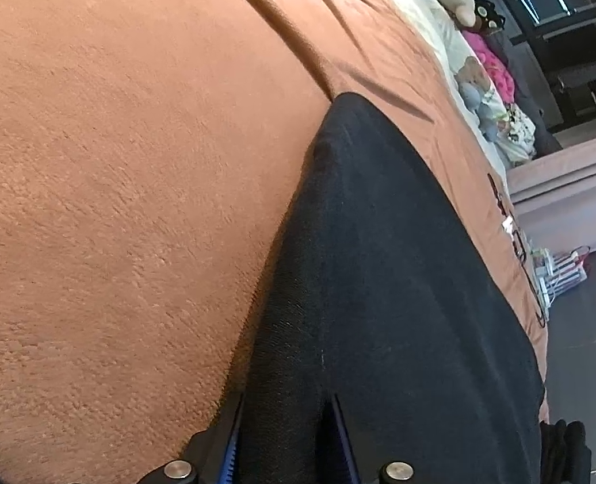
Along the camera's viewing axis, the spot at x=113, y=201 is 10.5 cm out.
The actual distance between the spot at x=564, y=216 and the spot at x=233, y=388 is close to 202.2 cm.
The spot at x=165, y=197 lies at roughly 12.2 cm from the camera.
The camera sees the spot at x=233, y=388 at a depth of 11.0 cm.
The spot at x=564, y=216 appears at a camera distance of 151.1 cm.
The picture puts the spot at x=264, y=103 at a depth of 20.0 cm.
